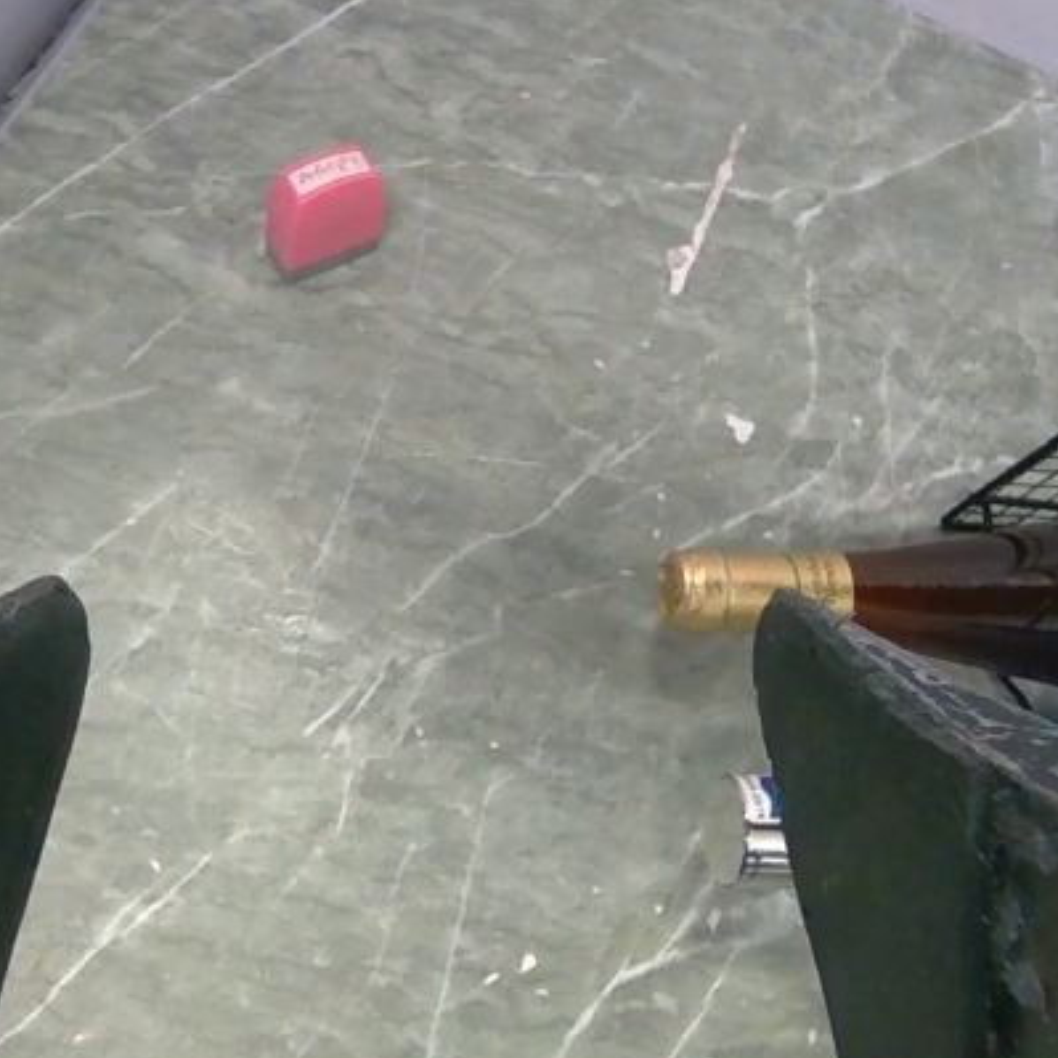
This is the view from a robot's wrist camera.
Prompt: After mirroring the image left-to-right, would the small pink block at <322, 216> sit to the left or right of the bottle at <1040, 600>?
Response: right

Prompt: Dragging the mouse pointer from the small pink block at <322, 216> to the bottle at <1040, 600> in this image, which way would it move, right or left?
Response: right

